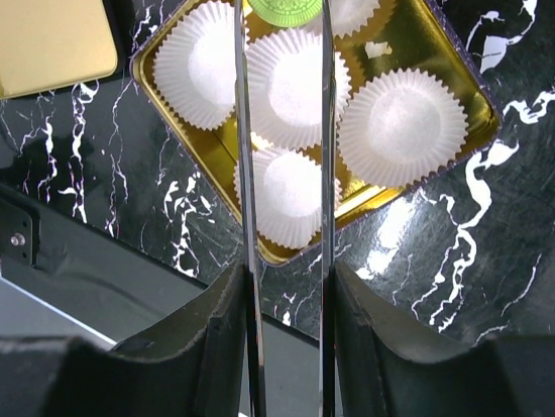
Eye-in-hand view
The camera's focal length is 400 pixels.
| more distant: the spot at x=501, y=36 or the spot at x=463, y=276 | spot at x=463, y=276 |
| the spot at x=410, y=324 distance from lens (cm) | 8.4 |
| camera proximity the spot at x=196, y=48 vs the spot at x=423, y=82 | spot at x=423, y=82 |
